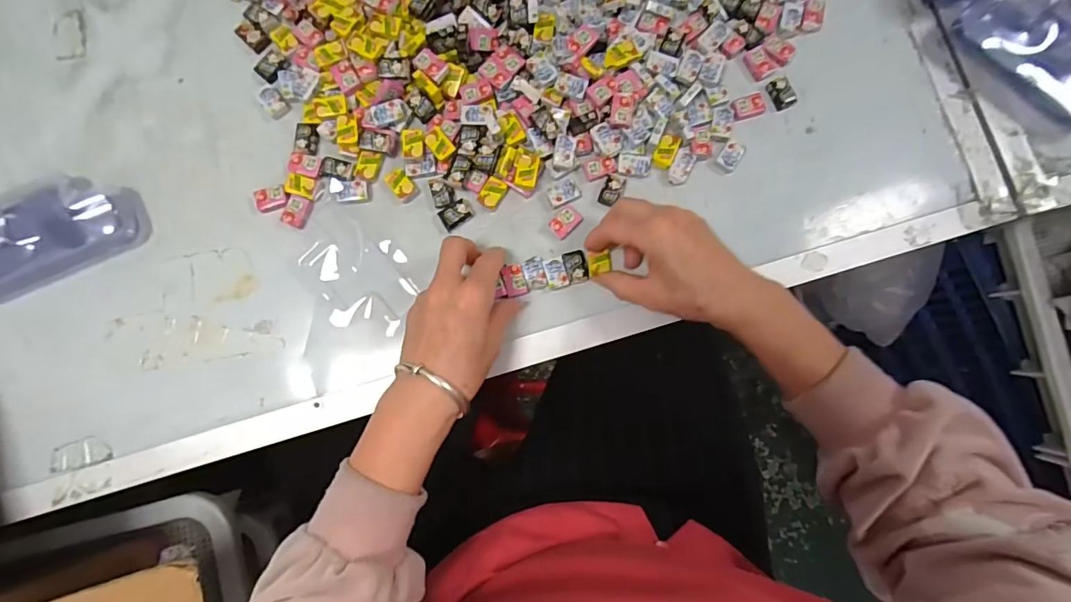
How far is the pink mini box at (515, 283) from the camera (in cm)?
39.8
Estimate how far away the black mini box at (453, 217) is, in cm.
40.4
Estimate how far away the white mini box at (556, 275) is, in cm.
39.9
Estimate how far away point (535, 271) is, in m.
0.395
